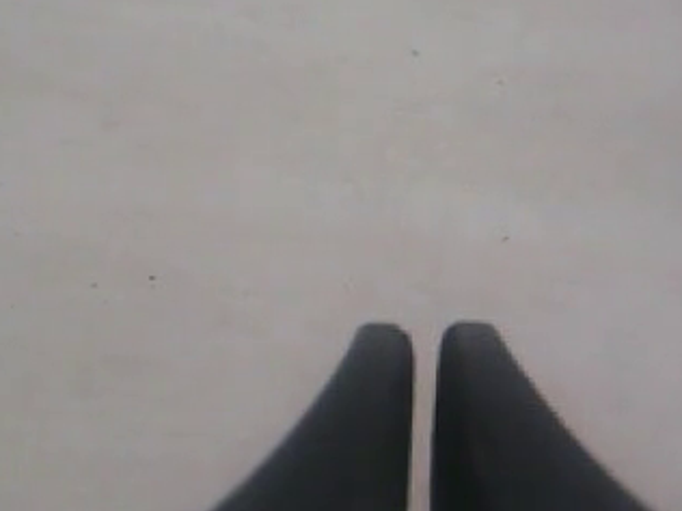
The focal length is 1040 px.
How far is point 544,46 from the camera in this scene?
0.474 metres

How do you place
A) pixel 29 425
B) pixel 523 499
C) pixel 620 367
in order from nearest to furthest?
pixel 523 499
pixel 29 425
pixel 620 367

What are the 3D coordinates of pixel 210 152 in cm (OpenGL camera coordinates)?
(-4.8, 3.8, -38.6)

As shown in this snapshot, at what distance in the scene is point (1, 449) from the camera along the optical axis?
29.4 cm

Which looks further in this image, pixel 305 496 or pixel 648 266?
pixel 648 266

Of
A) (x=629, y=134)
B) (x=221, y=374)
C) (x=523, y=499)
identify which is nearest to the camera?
(x=523, y=499)

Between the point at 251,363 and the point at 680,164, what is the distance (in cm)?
21.1

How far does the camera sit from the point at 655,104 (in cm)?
45.4

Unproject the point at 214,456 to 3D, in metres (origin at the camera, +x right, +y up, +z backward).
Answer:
(-0.035, -0.055, -0.300)

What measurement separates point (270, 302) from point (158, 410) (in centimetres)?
5.2

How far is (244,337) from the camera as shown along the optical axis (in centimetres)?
33.0

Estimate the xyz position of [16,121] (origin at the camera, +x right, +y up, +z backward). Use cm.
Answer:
(-11.5, 4.8, -38.1)

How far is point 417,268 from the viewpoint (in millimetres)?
361

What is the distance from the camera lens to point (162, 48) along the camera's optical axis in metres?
0.425

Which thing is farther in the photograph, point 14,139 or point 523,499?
point 14,139

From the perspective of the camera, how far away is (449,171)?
0.400 meters

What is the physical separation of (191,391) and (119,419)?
0.021 m

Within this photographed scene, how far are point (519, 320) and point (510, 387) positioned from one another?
25.6 centimetres

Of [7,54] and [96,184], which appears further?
[7,54]

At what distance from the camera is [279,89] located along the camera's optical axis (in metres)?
0.418

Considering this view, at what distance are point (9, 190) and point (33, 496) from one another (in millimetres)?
115

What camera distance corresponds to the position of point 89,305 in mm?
330

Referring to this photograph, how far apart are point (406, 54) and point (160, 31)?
105mm
